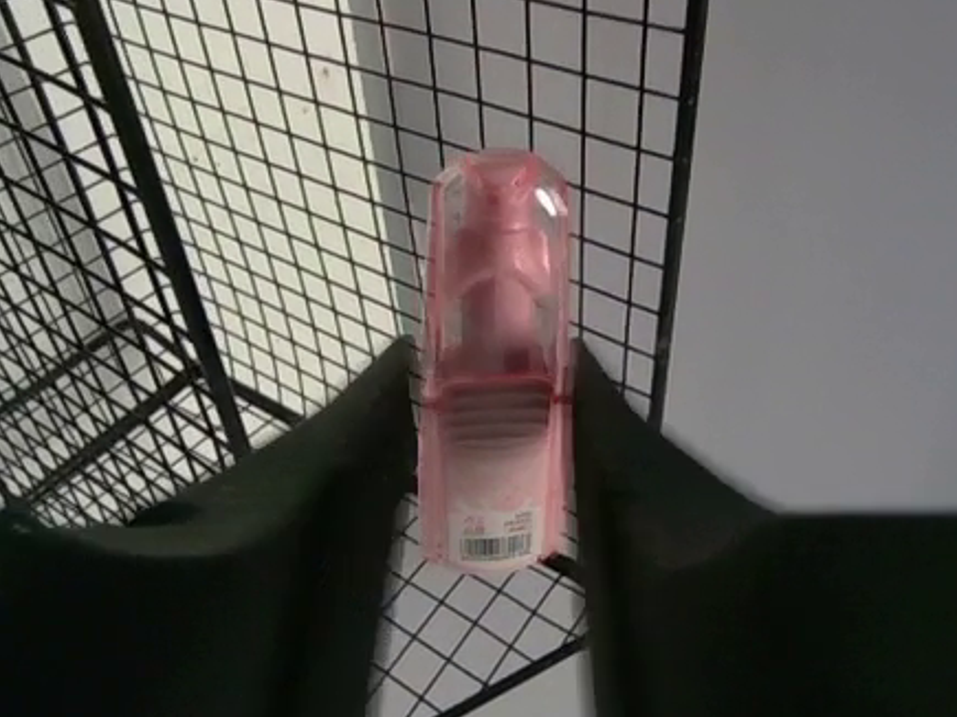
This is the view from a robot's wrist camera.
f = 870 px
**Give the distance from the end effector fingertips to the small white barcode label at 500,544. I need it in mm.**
34

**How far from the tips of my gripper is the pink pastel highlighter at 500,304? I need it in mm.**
21

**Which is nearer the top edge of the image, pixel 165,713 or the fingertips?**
the fingertips

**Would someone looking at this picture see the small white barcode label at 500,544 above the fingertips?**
no

